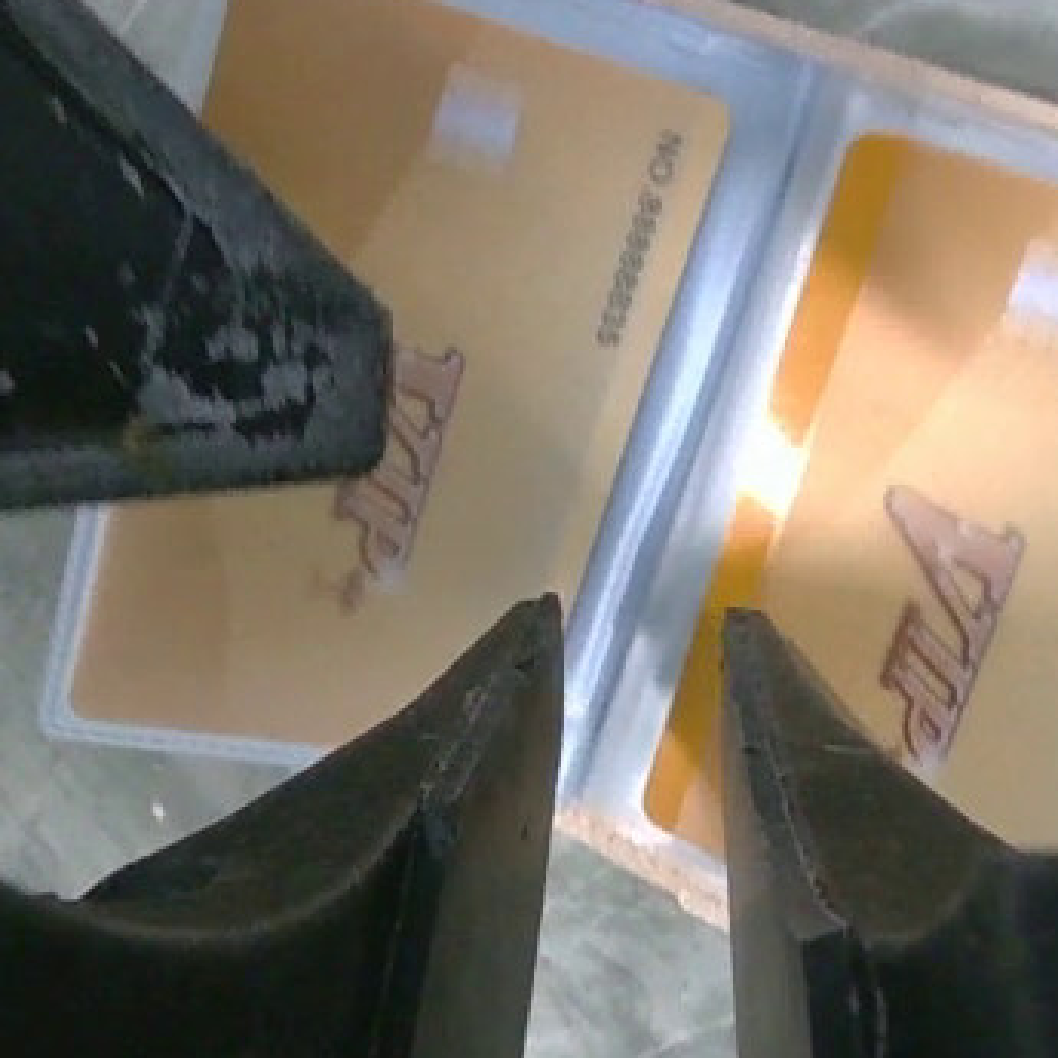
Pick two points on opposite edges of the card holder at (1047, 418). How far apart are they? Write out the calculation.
Actual size ≈ 10.0 cm
Opposite edges: (655, 860), (903, 60)
Size in the image = √((903 − 655)² + (860 − 60)²) = 838 px
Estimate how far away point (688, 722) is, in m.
0.161
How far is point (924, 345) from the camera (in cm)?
14.4
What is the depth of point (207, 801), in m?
0.203
